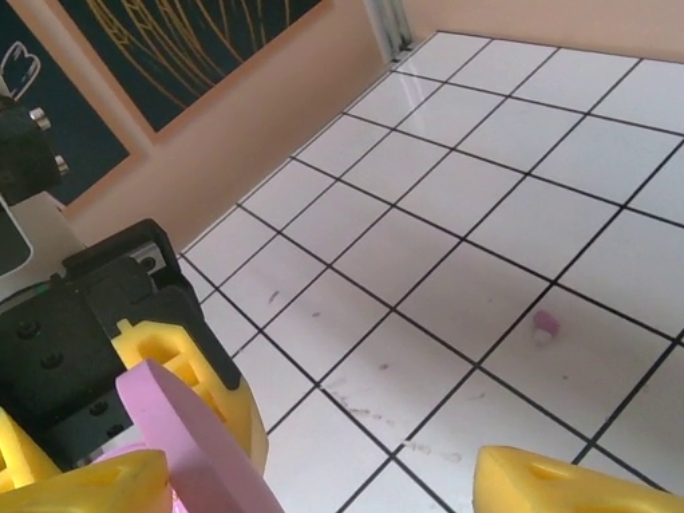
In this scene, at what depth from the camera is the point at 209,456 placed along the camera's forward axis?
9.7 cm

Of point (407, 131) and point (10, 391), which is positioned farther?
point (407, 131)

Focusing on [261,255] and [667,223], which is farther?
[261,255]

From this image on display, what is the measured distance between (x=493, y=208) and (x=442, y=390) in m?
0.204

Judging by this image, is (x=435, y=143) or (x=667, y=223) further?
(x=435, y=143)

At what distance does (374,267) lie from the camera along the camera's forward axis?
545mm

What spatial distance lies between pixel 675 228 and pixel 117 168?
0.610 metres

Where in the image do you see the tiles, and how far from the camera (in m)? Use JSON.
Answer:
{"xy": [635, 129], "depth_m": 0.540}

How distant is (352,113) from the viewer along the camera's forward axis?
749mm

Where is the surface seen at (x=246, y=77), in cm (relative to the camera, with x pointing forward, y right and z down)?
(73.9, -13.3, -24.9)

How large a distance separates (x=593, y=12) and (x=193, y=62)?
479 mm

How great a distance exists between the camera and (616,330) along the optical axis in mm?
412

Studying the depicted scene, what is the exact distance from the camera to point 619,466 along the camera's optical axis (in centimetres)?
35.0

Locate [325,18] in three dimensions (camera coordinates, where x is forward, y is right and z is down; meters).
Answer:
(0.786, -0.024, -0.347)

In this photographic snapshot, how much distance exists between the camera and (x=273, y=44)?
0.747 metres

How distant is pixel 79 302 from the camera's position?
16.0cm

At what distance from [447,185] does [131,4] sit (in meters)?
0.421

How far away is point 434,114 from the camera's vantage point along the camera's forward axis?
67.9cm
